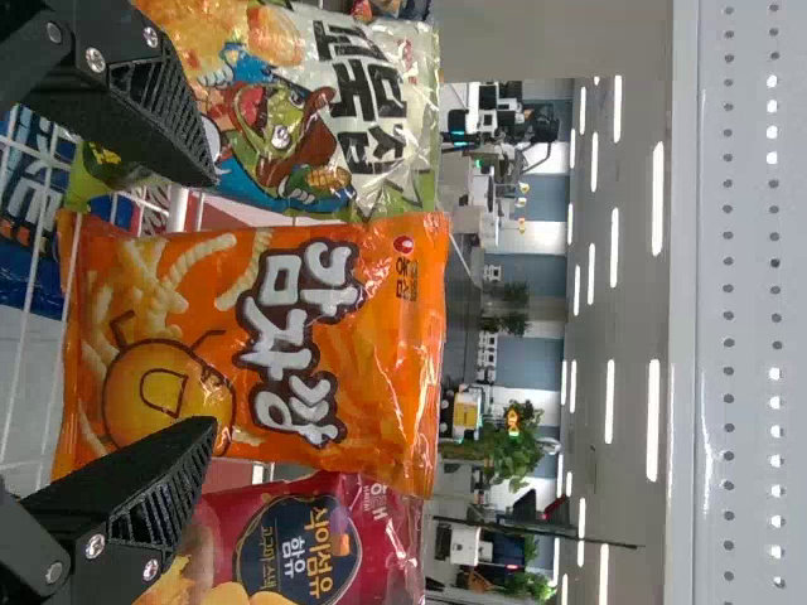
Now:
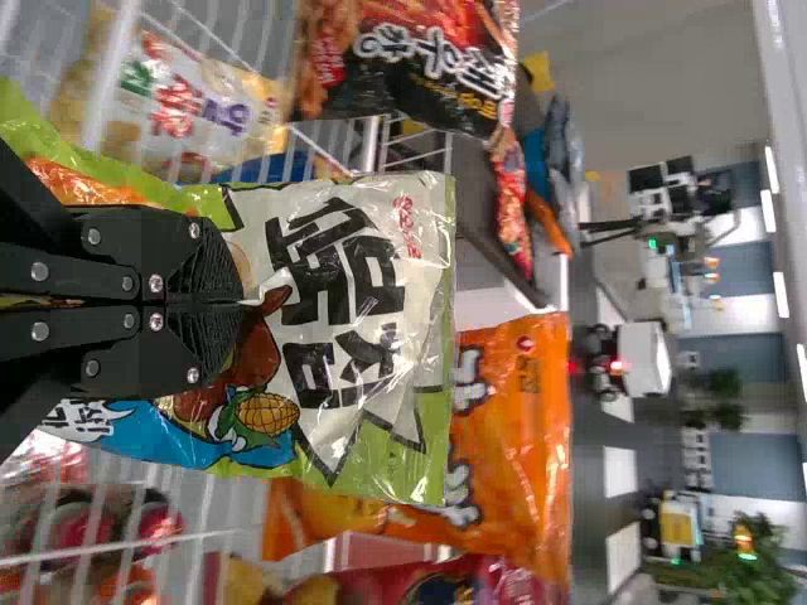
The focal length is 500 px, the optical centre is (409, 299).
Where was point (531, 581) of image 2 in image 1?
[387, 494]
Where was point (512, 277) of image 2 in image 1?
hidden
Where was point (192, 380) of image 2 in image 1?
moved
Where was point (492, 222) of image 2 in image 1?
hidden
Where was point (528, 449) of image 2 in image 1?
[401, 361]
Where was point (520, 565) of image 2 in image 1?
[380, 480]
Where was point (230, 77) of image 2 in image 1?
out of view
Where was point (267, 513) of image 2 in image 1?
[62, 437]
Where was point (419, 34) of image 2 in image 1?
out of view
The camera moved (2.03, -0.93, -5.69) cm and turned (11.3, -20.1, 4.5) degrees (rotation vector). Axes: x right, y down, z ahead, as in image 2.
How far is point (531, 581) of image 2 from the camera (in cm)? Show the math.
In image 1: (387, 494)
Lens distortion: small
With the camera's turn undone = (387, 494) rotated by (-11.3, 20.1, -4.5) degrees = (599, 629)
Disparity in x = 599 − 531 = 68 px
Pixels from centre = 599 − 409 = 190 px
Depth = (focal length × move right − pixels from centre × move ahead) / disparity = (500 × 2.03 − 190 × (-5.69)) / 68 = (1015 − (-1081.1)) / 68 = 2096.1 / 68 = 30.8 cm
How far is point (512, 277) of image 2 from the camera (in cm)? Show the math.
In image 1: hidden, so can't triangulate
Depth by eye ≈ 138.9 cm
